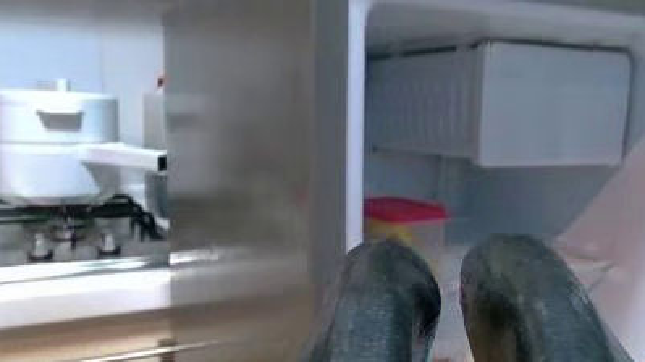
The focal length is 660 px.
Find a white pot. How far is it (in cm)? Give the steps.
Position in the image: (54, 149)
Opposite edges: (73, 92), (79, 200)
Size in pixels = √((79 - 73)² + (200 - 92)²) = 108 px
Physical size ≈ 15.3 cm
Depth = focal length × physical size / size in pixels = 660 × 15.3 / 108 = 93.5 cm
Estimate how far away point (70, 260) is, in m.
0.769
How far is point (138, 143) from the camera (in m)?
1.165
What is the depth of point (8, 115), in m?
0.895
